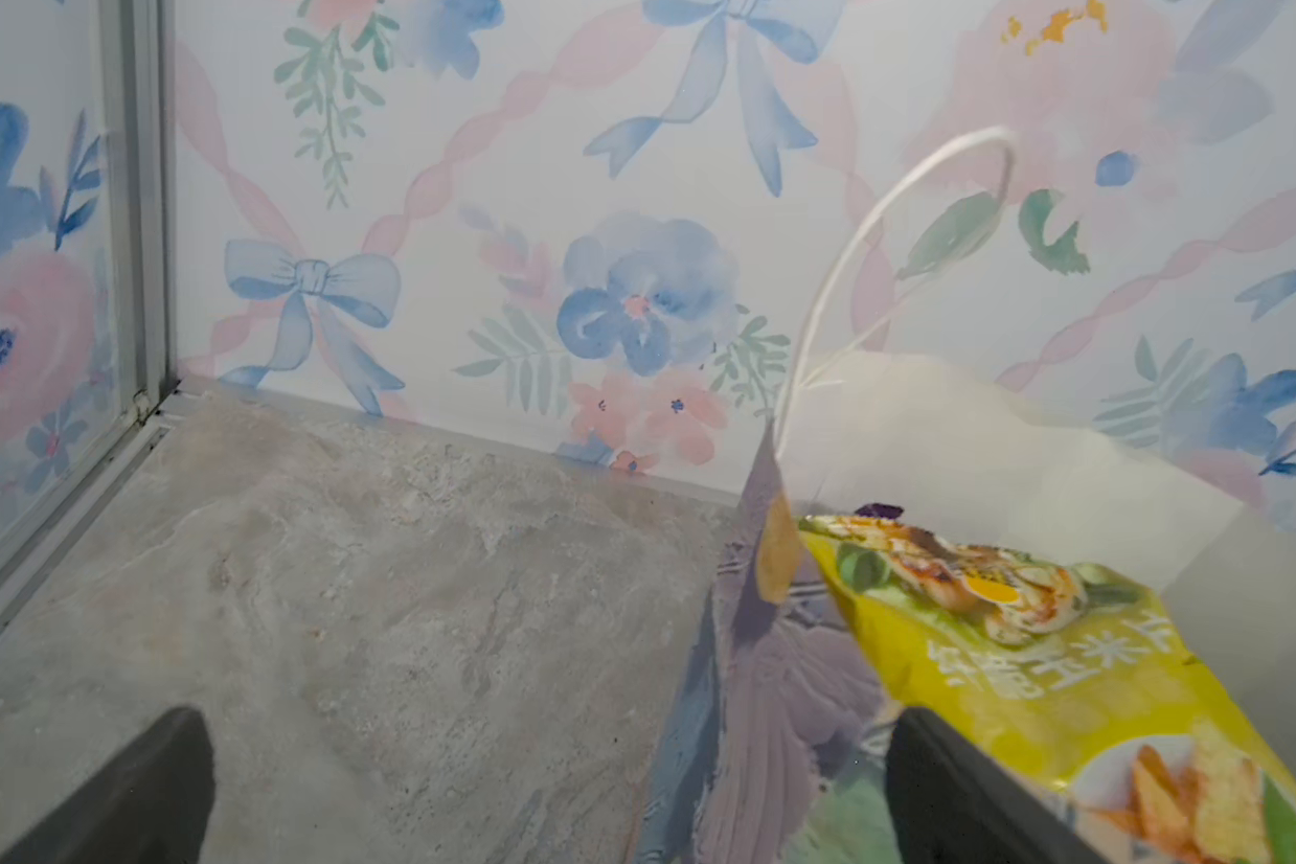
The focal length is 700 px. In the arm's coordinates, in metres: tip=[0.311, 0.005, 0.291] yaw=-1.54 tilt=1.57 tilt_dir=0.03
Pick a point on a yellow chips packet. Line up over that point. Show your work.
Yellow chips packet: pixel (1029, 648)
Going straight down, the gripper lands: below the image
Offset right in the image ≈ 0.172 m
Offset up in the image ≈ 0.098 m
Image right, in the arm's axes = (cos(yaw), sin(yaw)) = (cos(-1.54), sin(-1.54)) = (0.031, -1.000)
Image up, in the arm's axes = (-sin(yaw), cos(yaw)) = (1.000, 0.031)
Move = offset right * image right + offset up * image up = 0.172 * (0.031, -1.000) + 0.098 * (1.000, 0.031) = (0.103, -0.169) m
Goal = tip + move = (0.311, 0.005) + (0.103, -0.169) = (0.414, -0.164) m
Length of the move = sqrt(0.103^2 + (-0.169)^2) = 0.198 m
Already lined up (within 0.02 m)? 0.198 >= 0.02, so no
